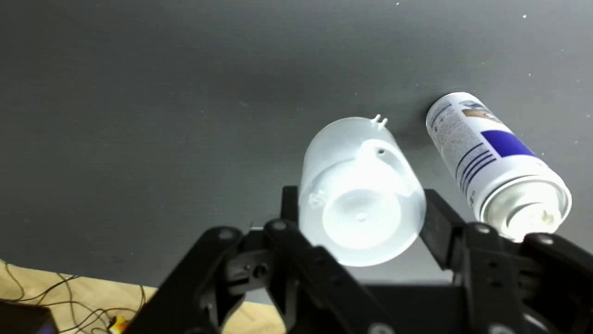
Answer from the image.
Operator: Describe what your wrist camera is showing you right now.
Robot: I see a dark, flat surface with a white can with blue markings lying on it, and a translucent white cup-like object between my black gripper fingers. Along the bottom left, past the edge of the surface, there is a light wood-coloured floor with some dark cables.
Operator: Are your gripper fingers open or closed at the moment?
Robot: Open, around a translucent cup-like object
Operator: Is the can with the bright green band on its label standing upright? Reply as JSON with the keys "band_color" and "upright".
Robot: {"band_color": "blue, not green", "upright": false}
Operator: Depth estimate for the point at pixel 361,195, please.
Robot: about 15.6 cm
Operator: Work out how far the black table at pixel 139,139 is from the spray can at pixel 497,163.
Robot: about 40.1 cm
